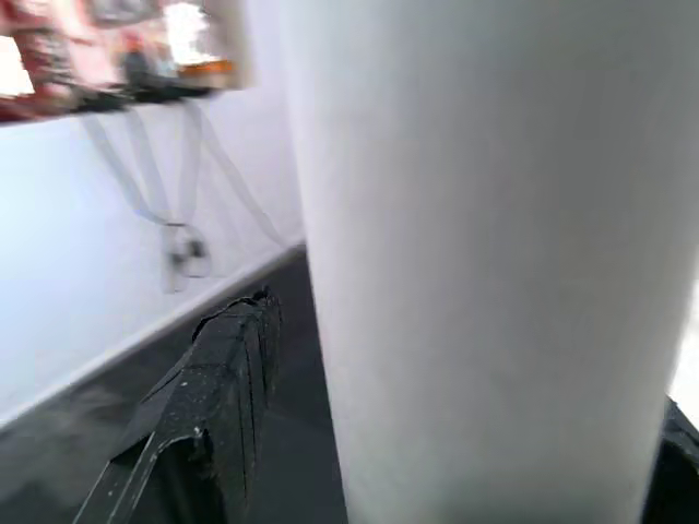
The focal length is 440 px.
Input: Looking at this photo, what's the depth of pixel <400, 376>? I need it in centimeters.
Output: Estimated at 5.5 cm.
Input: Can you estimate how far pixel <226, 433> is from pixel <607, 47>? I need it in centimeters.
Output: Around 6.6 cm.
Input: I want to know how far pixel <607, 47> is from the camera. I need it in centimeters.
Output: Roughly 3.5 cm from the viewpoint.
Input: Verify: pixel <495, 24> has smaller depth from the camera than pixel <261, 373>.
Output: yes
Input: Camera-wise, pixel <226, 433> or pixel <567, 79>, which is closer?
Output: Pixel <567, 79> is in front.
